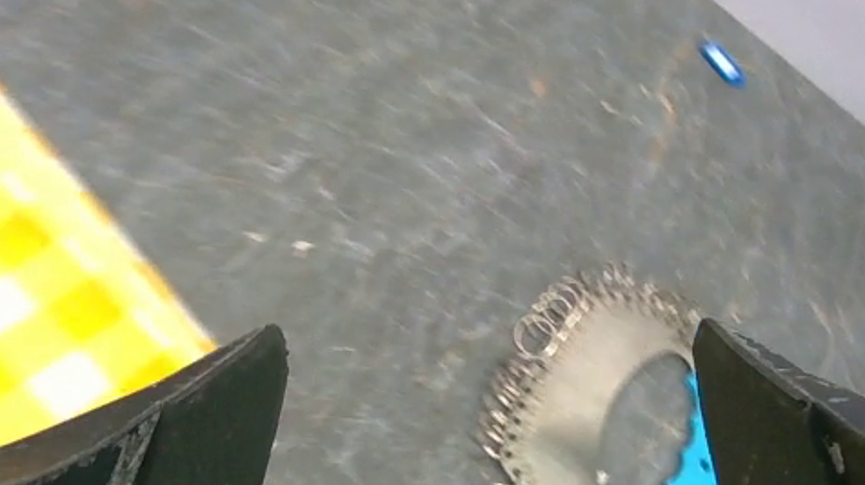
Are my fingertips within 4.6 inches of the coil at <536, 336>? (Y/N)
Answer:
N.
